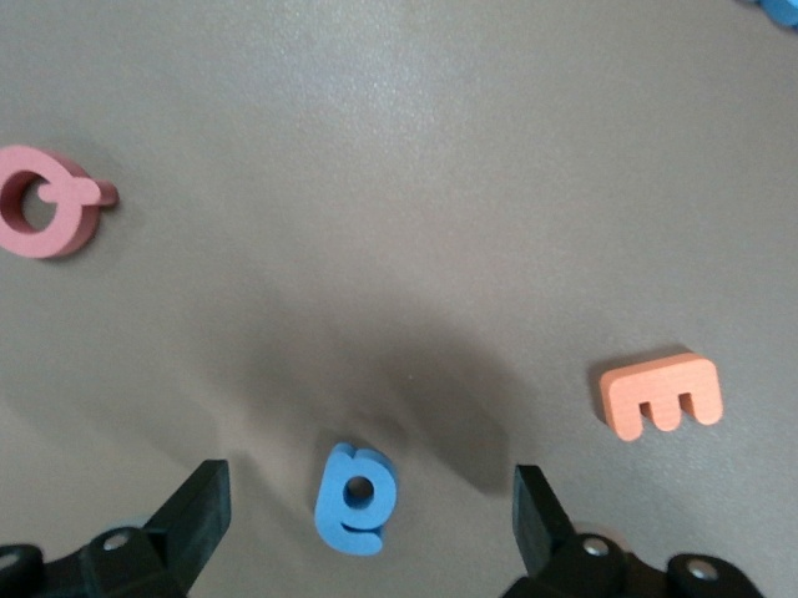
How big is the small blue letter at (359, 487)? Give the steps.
True span: about 3.5 cm
Edges: (343, 552), (369, 450)
Span in pixels = sqrt((369 - 343)^2 + (552 - 450)^2) = 105 px
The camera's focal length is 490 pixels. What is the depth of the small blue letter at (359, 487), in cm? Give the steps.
Depth = focal length * true span / span in pixels = 490 * 3.5 / 105 = 16.3 cm
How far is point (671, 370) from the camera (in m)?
0.140
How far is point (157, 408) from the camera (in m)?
0.158
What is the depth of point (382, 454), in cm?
15.6
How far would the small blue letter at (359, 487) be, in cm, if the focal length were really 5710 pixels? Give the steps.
Depth = focal length * true span / span in pixels = 5710 * 3.5 / 105 = 190.3 cm
